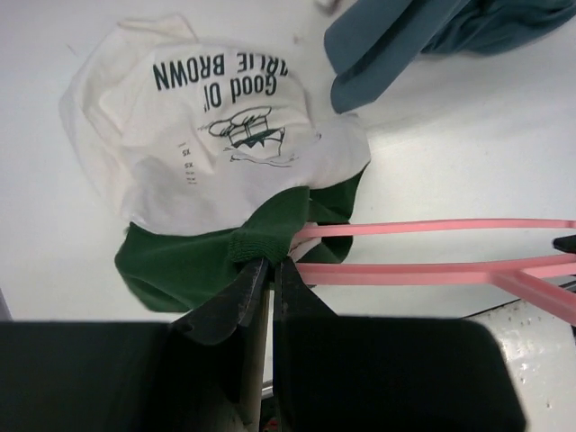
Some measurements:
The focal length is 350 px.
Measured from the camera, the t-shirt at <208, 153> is 448 mm away.
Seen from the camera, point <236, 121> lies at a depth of 434 mm.
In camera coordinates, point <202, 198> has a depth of 440 mm.
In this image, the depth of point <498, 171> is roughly 499 mm.
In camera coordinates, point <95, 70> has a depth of 452 mm.
